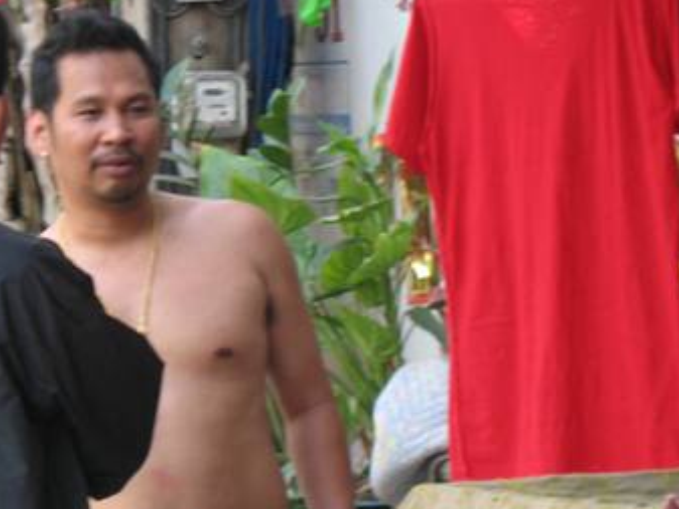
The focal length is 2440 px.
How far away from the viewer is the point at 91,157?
487 cm

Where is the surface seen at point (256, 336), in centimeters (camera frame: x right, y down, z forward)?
(-17, 17, 493)

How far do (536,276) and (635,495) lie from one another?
1710mm

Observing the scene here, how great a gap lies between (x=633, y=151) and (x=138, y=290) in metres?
1.45

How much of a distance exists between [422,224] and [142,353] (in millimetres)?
3381

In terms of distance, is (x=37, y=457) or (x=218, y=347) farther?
(x=218, y=347)

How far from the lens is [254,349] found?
492cm

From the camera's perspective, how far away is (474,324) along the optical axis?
6037 mm

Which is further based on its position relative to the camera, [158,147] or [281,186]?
[281,186]

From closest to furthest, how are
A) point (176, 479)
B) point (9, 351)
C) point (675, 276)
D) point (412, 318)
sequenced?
point (9, 351) < point (176, 479) < point (675, 276) < point (412, 318)

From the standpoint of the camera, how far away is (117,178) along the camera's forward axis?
4.88 meters

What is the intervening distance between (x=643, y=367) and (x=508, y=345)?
35 cm

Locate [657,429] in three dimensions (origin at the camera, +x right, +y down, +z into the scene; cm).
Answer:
(76, 42, 586)

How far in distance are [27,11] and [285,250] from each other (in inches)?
201

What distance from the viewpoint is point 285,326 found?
4.98m

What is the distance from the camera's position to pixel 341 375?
7.82 m

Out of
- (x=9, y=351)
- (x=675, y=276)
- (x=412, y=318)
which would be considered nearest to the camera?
(x=9, y=351)

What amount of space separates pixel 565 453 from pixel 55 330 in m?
2.25

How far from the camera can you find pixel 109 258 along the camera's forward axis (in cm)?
500

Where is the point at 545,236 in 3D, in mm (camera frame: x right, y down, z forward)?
(493, -44, 5865)

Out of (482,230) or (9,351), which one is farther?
(482,230)

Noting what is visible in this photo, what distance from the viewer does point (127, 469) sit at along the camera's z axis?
4.06 meters

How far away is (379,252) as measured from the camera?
7.32 metres
